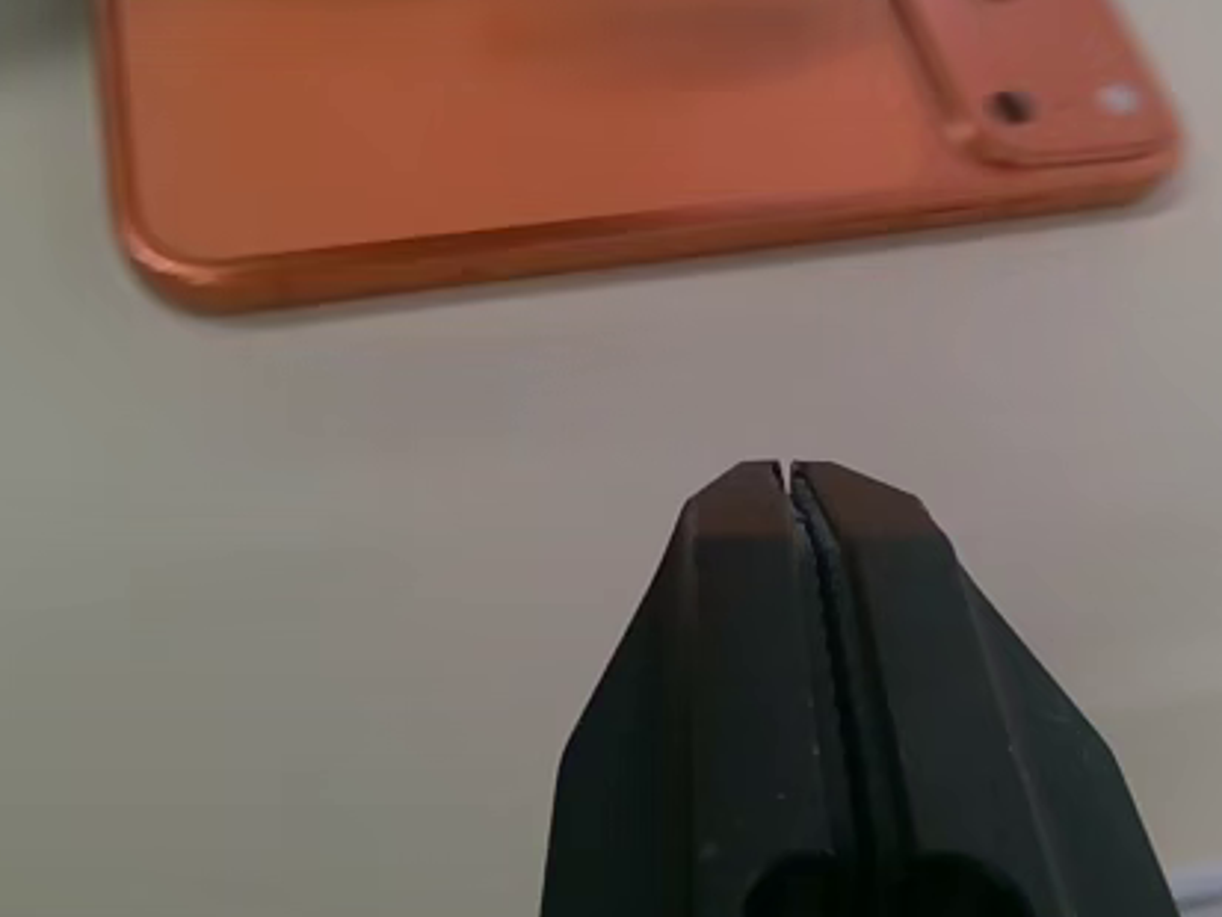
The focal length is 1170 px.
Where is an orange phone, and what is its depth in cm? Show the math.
Position in the image: (918, 16)
Endpoints: (101, 92), (1112, 1)
Size in the image = sqrt((1112 - 101)^2 + (92 - 1)^2) = 1015 px
Actual size ≈ 18.7 cm
Distance = focal length * actual size / size in the image = 1170 * 18.7 / 1015 = 21.6 cm
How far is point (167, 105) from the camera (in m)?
0.179
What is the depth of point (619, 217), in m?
0.186
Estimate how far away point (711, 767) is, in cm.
6.1
